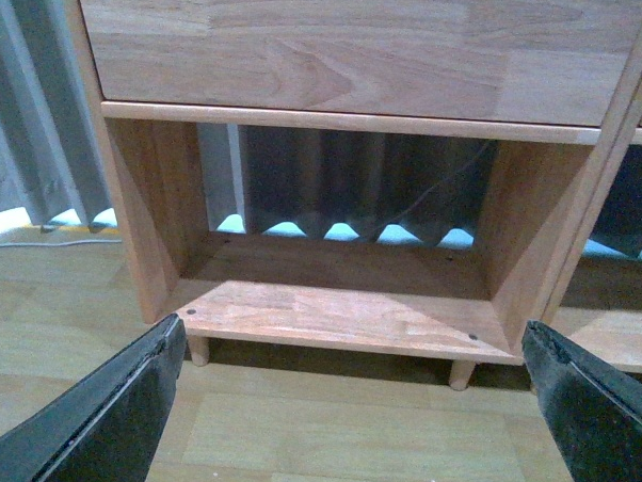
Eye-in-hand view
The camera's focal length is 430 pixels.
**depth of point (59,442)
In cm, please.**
6 cm

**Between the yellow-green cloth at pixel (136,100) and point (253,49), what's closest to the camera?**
This photo doesn't show any yellow-green cloth.

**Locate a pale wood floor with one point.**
(294,430)

